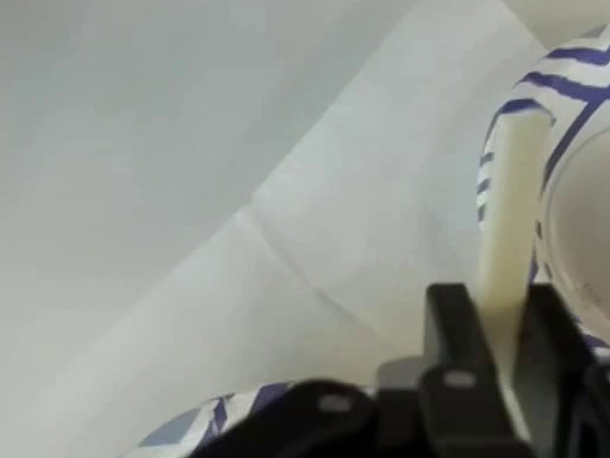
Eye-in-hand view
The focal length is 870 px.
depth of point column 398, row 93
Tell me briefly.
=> The range from the camera to point column 398, row 93 is 31.3 cm.
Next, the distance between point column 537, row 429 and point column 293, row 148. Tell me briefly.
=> Between point column 537, row 429 and point column 293, row 148, the distance is 20.1 cm.
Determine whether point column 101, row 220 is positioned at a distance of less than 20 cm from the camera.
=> no
